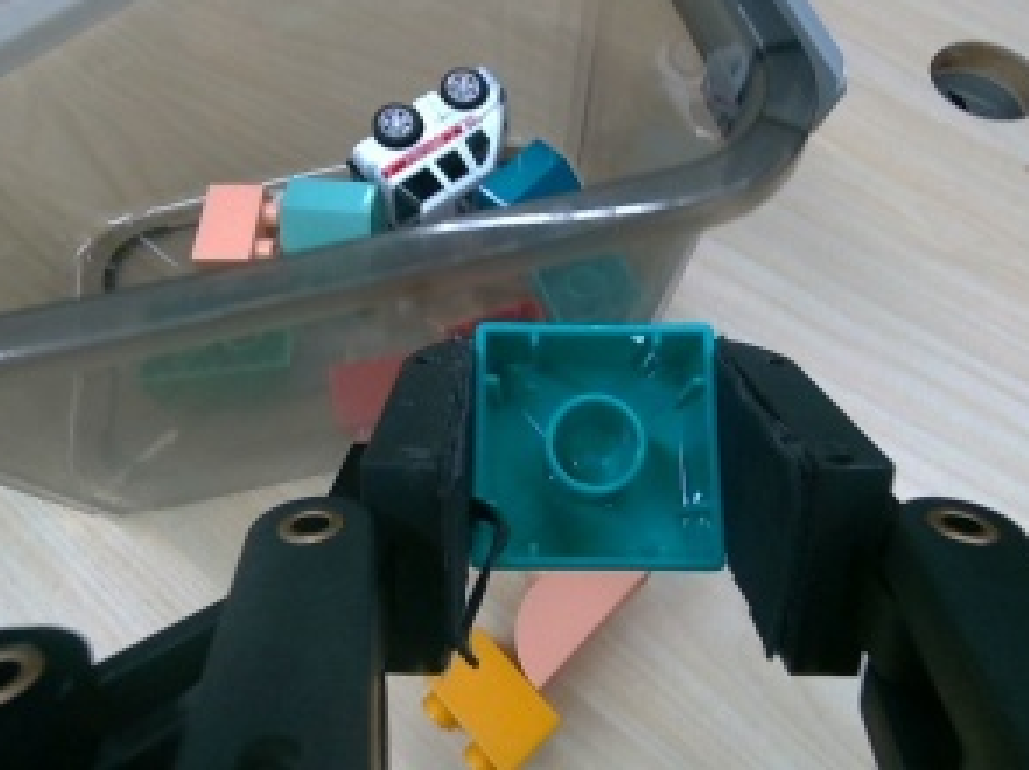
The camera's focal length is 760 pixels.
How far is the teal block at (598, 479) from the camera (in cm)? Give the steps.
True size ≈ 3.1 cm
Edges: (598, 327), (598, 568)
Size in the image = 568 - 327 = 241 px
Distance = focal length × true size / size in the image = 760 × 3.1 / 241 = 9.8 cm
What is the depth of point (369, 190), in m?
0.26
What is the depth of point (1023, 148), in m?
0.32
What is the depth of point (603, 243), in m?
0.14
